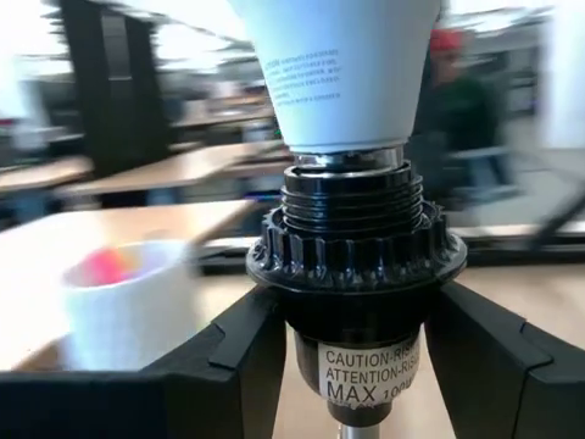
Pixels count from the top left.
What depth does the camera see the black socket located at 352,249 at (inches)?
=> 3.2 inches.
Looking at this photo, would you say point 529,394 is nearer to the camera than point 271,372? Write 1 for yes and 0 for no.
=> 1
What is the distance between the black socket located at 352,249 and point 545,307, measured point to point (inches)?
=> 17.3 inches.
